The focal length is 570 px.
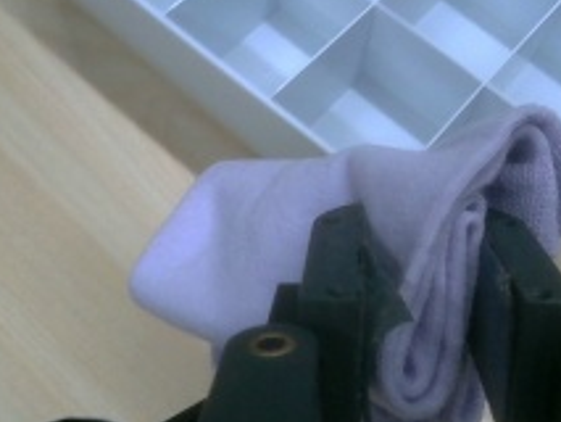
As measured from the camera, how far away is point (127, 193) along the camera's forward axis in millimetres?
287

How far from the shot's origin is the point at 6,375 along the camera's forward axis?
26.1 cm

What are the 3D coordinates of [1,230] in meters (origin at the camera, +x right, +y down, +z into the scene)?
(-0.127, 0.009, 0.284)

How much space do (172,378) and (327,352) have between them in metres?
0.199

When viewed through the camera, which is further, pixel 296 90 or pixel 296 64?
pixel 296 64

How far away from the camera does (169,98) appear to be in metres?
0.304

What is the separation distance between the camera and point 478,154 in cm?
8.7

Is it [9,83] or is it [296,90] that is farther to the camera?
[9,83]

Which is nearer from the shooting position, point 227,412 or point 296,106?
point 227,412

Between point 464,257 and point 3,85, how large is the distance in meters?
0.288

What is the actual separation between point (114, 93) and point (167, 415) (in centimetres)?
16.0

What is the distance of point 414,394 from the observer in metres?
0.085

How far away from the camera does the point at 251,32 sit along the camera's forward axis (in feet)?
1.023

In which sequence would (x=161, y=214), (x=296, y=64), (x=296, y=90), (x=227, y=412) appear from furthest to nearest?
(x=296, y=64)
(x=161, y=214)
(x=296, y=90)
(x=227, y=412)

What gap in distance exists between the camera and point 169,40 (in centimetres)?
23.7

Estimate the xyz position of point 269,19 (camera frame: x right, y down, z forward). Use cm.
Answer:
(-0.5, -10.4, 31.4)

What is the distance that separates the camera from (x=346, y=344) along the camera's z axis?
7.2 centimetres

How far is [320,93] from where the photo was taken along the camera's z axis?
27.4 cm

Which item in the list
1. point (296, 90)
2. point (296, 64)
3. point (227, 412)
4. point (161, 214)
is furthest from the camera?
point (296, 64)

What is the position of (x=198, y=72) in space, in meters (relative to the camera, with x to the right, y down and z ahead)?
(-0.033, -0.058, 0.246)

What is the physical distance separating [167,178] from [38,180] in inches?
2.38

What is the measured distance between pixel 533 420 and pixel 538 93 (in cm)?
26.4

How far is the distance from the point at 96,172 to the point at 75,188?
0.040 ft
